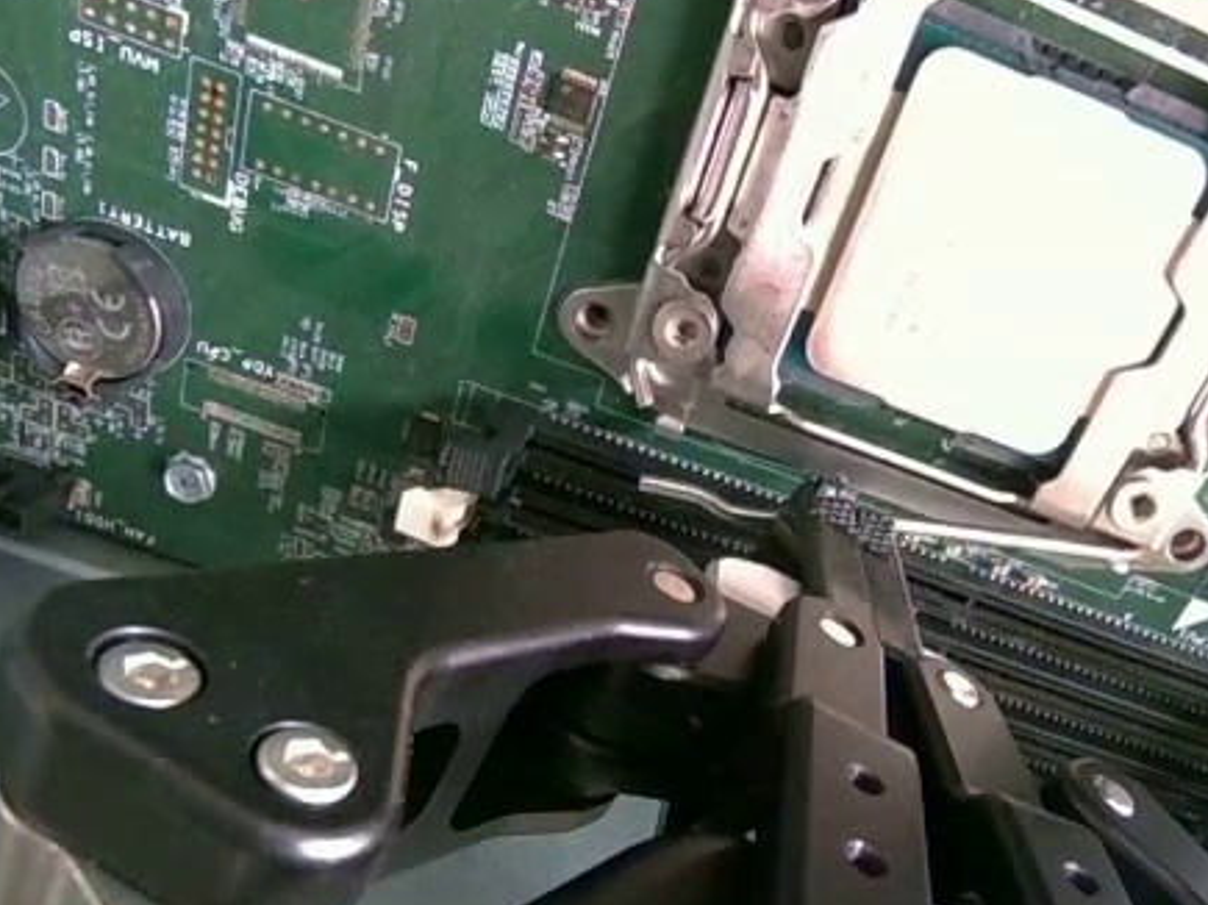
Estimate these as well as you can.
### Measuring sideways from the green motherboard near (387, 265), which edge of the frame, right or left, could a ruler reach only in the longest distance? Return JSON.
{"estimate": "right"}

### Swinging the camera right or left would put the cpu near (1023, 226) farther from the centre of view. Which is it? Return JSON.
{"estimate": "left"}

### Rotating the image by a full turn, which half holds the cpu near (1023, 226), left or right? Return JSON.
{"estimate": "right"}

